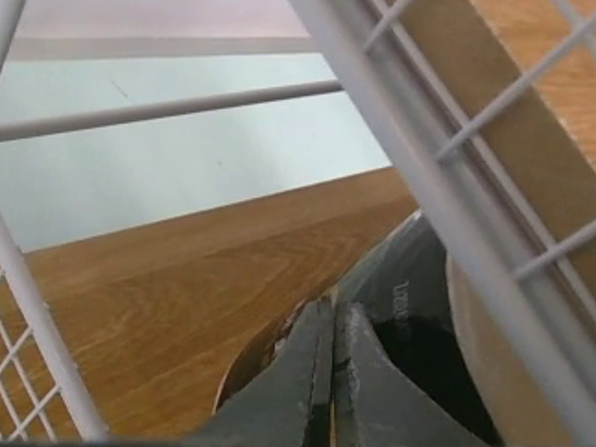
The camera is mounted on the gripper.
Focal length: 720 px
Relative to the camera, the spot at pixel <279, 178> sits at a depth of sixty-five centimetres.
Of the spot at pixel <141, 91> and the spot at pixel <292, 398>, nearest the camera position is the spot at pixel <292, 398>.
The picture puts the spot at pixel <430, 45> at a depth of seven centimetres.
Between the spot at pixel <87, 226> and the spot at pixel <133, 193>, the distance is five centimetres.
